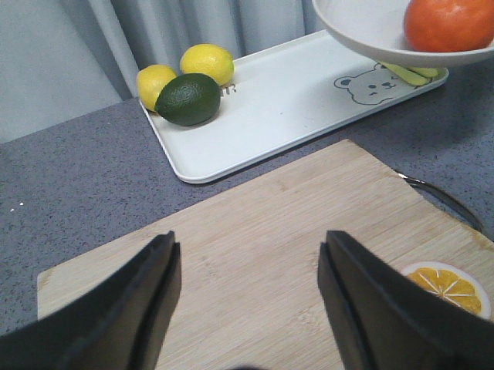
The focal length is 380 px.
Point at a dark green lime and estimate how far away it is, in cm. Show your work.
Position in the image: (187, 102)
Edges: (157, 99), (219, 99)
Apparent size = 219 - 157 = 62 px
Physical size ≈ 7.7 cm
Distance from the camera = focal length * physical size / apparent size = 380 * 7.7 / 62 = 47.2 cm
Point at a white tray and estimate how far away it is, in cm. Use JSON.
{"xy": [296, 90], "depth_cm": 53.4}
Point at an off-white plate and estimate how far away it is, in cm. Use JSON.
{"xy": [367, 26], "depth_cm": 39.2}
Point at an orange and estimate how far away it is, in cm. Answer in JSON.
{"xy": [438, 26], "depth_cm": 31.5}
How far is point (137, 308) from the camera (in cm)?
8.3
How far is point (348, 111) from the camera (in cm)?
46.9
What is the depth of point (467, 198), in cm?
33.5
